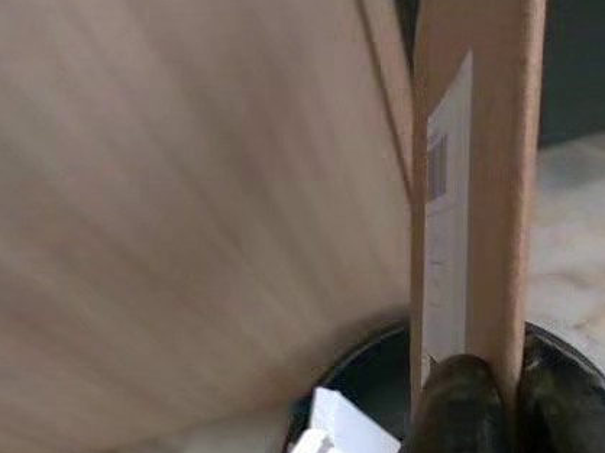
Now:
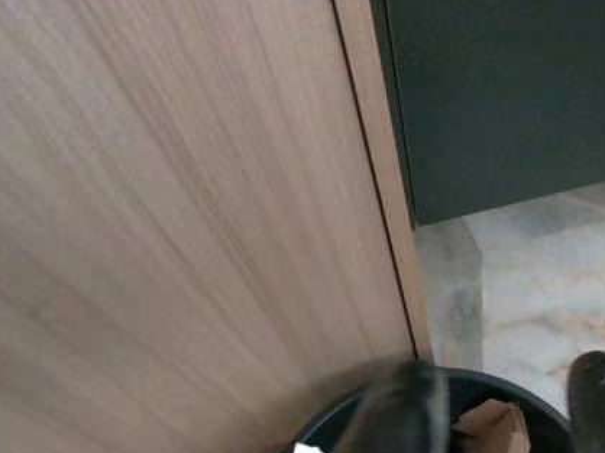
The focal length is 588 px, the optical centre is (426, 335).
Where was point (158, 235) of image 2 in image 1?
[173, 165]
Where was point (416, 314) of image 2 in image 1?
hidden
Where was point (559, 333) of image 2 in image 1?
[584, 287]
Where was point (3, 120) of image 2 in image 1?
[16, 40]
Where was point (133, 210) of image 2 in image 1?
[147, 138]
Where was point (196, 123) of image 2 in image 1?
[201, 42]
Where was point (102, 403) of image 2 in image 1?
[132, 347]
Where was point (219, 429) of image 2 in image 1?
[246, 378]
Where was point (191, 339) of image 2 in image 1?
[213, 279]
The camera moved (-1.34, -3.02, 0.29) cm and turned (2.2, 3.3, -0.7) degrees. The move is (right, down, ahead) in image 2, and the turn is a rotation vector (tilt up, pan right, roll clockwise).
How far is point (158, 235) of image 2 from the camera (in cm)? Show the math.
Same point in image 1: (173, 165)
Lens distortion: small
Corrected for the turn = (173, 165) rotated by (-2.2, -3.3, 0.7) degrees = (137, 182)
Parallax in y = 182 - 235 = -53 px
Pixels from centre = 182 - 335 = -153 px
Depth = (focal length · move down - pixels from centre · move ahead) / parallax = (588 · (-3.02) - (-153) · 0.29) / (-53) = (-1775.76 - (-44.37)) / (-53) = -1731.39 / (-53) = 32.7 cm
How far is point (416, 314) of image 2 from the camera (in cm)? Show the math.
Same point in image 1: hidden, so can't triangulate
Depth by eye ≈ 49.4 cm
